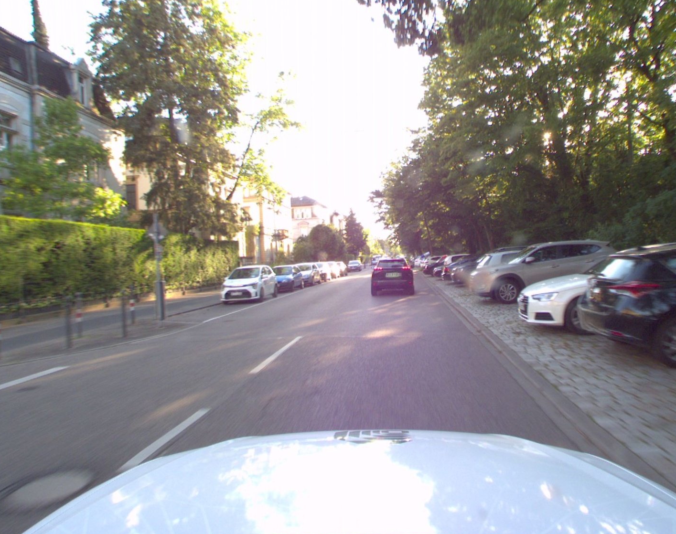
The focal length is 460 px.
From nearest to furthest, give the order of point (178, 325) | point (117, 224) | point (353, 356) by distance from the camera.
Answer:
1. point (353, 356)
2. point (178, 325)
3. point (117, 224)

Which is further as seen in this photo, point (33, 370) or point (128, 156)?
point (128, 156)

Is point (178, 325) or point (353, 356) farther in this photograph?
point (178, 325)

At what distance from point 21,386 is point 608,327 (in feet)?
26.4

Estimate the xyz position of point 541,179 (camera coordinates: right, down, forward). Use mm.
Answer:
(9692, -4102, 21239)

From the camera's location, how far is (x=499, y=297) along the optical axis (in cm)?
1307

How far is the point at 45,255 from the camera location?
52.4ft

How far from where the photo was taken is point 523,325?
9.35 meters

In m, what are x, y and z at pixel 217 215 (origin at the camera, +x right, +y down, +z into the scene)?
(-7.17, -3.10, 28.39)

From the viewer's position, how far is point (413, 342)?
27.3 ft

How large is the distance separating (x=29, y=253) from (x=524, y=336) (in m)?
14.9

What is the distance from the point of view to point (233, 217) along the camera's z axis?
27.7 metres

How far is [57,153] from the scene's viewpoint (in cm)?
2052

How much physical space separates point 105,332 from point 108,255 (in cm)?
761

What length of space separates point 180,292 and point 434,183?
837 inches

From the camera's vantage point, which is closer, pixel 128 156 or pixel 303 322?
pixel 303 322

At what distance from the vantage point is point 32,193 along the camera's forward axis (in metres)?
23.2

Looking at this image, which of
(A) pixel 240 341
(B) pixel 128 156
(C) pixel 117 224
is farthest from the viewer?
(B) pixel 128 156

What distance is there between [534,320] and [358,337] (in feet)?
10.8

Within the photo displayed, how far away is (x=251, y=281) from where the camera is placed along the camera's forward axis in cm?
1860

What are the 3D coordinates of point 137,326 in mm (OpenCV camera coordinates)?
(-5434, 1590, 13123)

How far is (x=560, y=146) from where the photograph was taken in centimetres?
1920

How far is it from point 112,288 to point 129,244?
220cm
